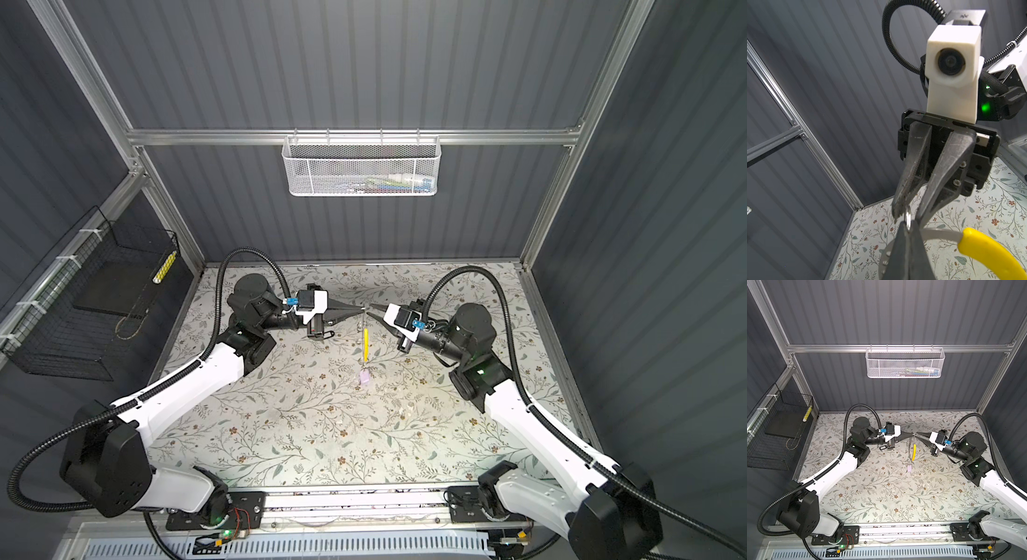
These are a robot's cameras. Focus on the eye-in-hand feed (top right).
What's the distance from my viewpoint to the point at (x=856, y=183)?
about 84.4 cm
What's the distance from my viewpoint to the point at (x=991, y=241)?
about 9.2 cm
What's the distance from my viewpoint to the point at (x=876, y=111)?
about 67.9 cm
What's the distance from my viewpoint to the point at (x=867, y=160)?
about 78.0 cm
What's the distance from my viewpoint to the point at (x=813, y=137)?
about 77.4 cm
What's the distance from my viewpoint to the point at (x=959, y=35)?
about 9.6 cm
